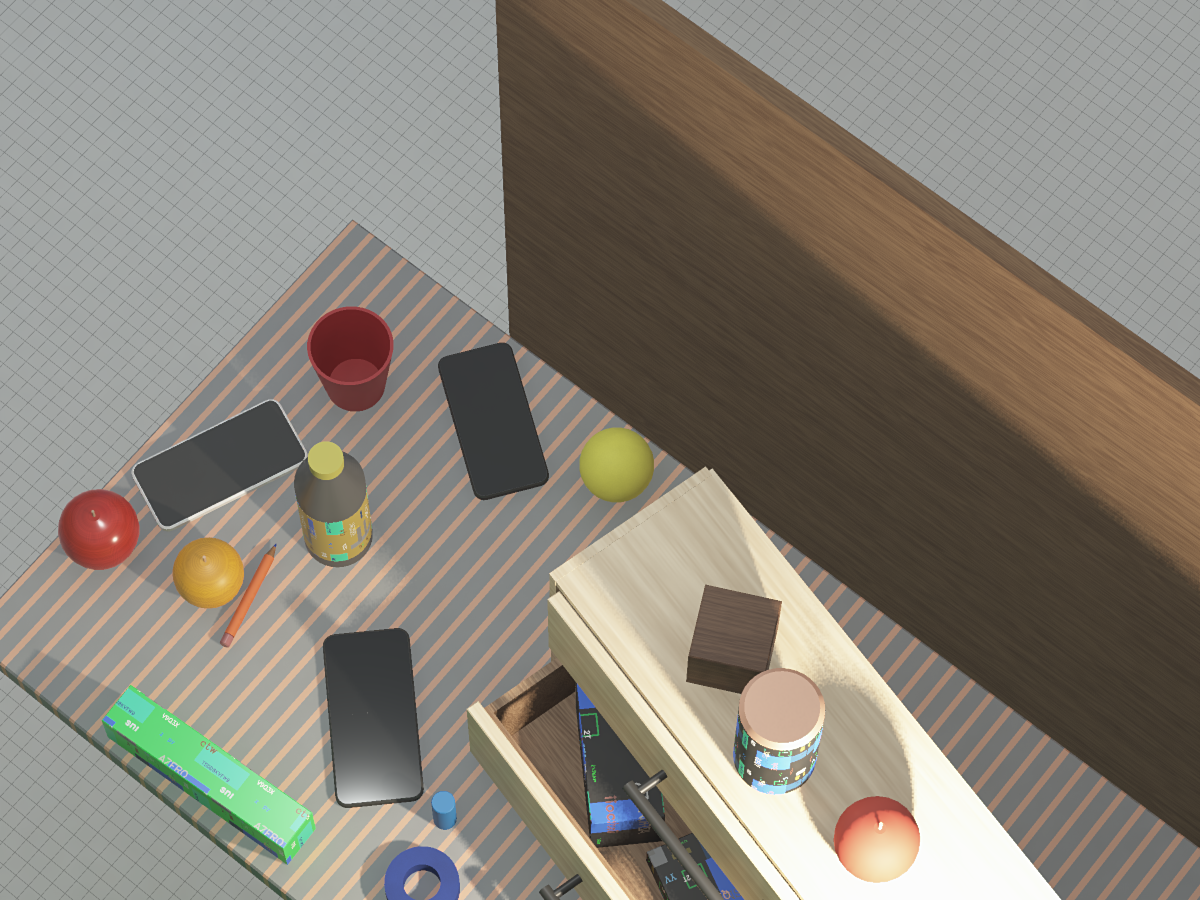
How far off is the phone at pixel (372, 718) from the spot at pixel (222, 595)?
17 cm

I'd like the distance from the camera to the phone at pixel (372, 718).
319 cm

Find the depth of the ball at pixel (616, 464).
322 cm

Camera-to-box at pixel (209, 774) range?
313 cm

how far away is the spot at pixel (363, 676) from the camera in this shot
320 cm

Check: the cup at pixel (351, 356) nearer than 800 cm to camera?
yes

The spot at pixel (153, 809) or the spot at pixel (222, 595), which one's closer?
the spot at pixel (222, 595)

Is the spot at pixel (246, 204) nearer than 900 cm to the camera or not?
yes

